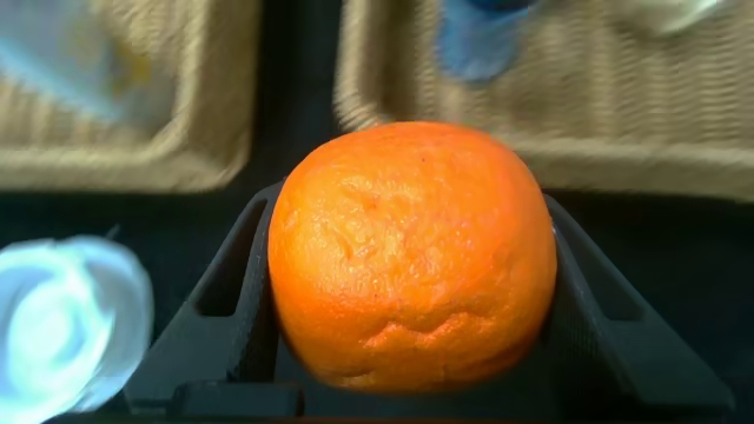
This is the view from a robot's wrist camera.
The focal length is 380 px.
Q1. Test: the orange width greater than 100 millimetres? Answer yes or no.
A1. no

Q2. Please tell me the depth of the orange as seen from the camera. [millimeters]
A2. 71 millimetres

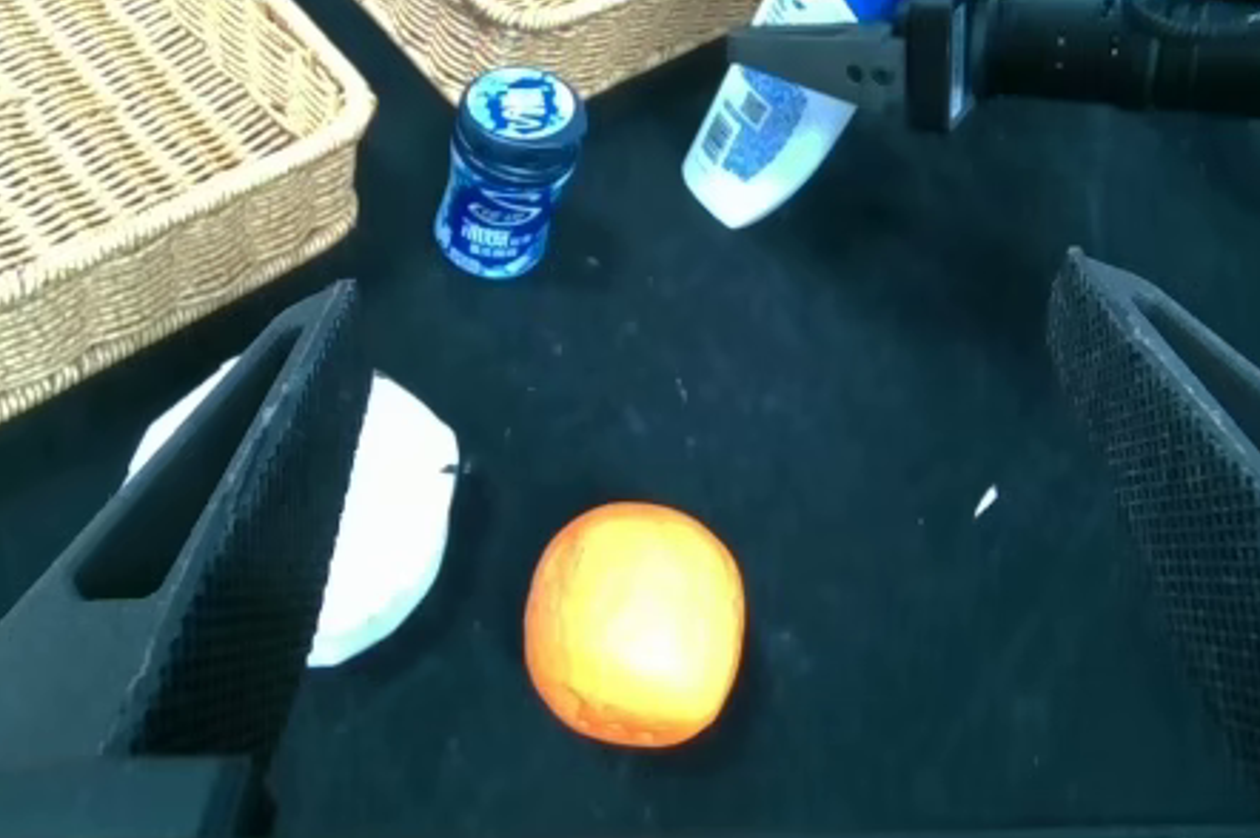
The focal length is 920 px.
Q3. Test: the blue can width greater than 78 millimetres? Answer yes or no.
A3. no

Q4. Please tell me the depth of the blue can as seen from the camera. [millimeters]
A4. 345 millimetres

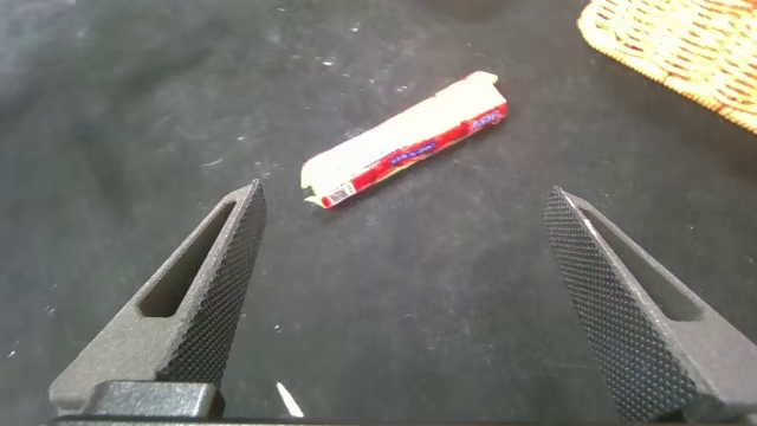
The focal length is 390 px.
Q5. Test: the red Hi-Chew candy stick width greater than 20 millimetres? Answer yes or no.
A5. yes

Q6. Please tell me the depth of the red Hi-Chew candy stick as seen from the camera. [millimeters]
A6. 229 millimetres

